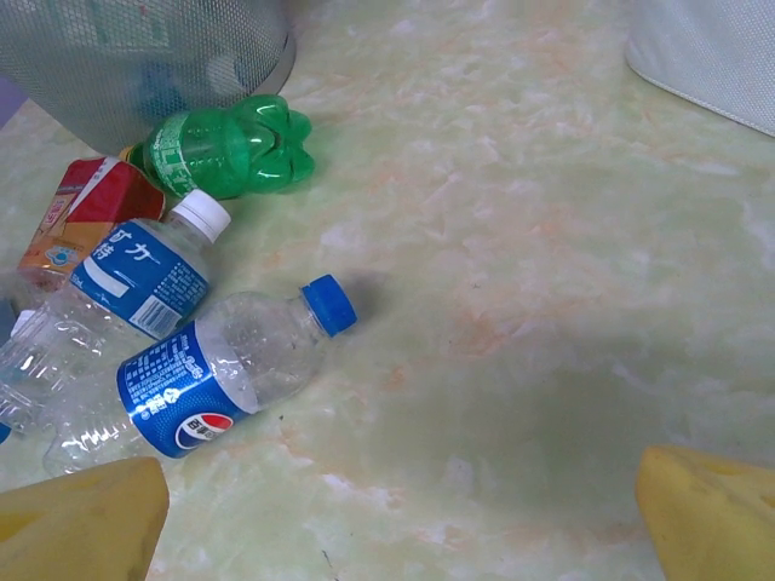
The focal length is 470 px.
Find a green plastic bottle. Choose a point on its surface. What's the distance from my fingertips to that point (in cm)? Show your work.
Where the fingertips would meet: at (399, 475), depth ≈ 9.3 cm
Green plastic bottle: at (237, 150), depth ≈ 29.5 cm
Ahead = object depth - fingertip depth = 29.5 - 9.3 = 20.2 cm
Right of the fingertips ≈ -9.8 cm
Down from the fingertips ≈ -12.5 cm
Distance = √(ahead² + right² + down²) = √(20.2² + (-9.8)² + (-12.5)²) = 25.7 cm
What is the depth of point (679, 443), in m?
0.19
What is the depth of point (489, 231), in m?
0.27
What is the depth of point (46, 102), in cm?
35.2
